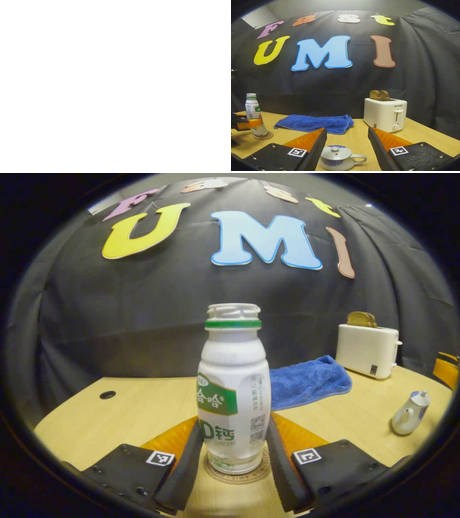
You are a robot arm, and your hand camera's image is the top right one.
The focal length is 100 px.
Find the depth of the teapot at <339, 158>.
approximately 12.0 centimeters
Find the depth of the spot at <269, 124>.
approximately 36.5 centimeters
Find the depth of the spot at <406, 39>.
approximately 58.2 centimeters
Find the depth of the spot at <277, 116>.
approximately 50.4 centimeters
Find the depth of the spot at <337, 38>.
approximately 59.5 centimeters
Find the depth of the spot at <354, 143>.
approximately 27.3 centimeters
